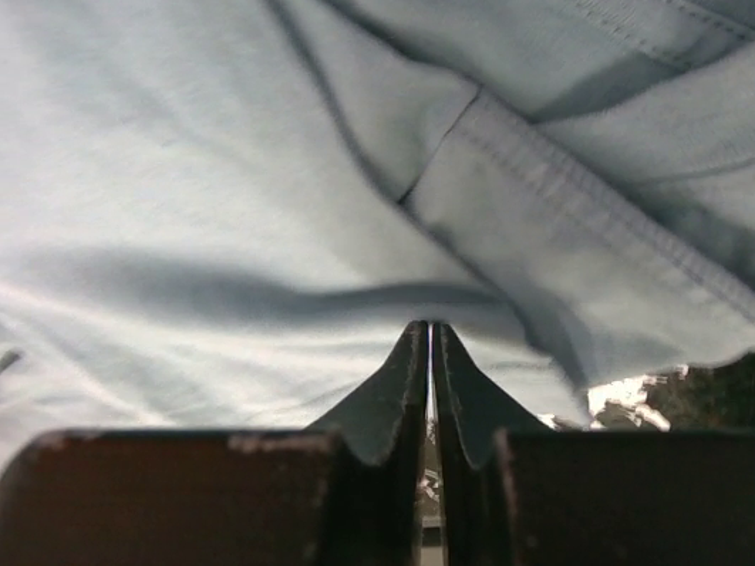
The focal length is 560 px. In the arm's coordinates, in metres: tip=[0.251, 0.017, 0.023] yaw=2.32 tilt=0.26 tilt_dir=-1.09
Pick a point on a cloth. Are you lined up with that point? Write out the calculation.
Cloth: pixel (279, 138)
Spot straight below the gripper: (434, 316)
Gap right in the image ~ -0.036 m
Gap up in the image ~ 0.050 m
Image right, in the arm's axes = (cos(yaw), sin(yaw)) = (cos(2.32), sin(2.32)) = (-0.681, 0.732)
Image up, in the arm's axes = (-sin(yaw), cos(yaw)) = (-0.732, -0.681)
Move = gap right * image right + gap up * image up = -0.036 * (-0.681, 0.732) + 0.050 * (-0.732, -0.681) = (-0.012, -0.060) m
Goal = tip + move = (0.251, 0.017) + (-0.012, -0.060) = (0.239, -0.043) m
Length of the move = sqrt((-0.012)**2 + (-0.060)**2) = 0.061 m
Lined up (within 0.02 m)? 0.061 >= 0.02, so no
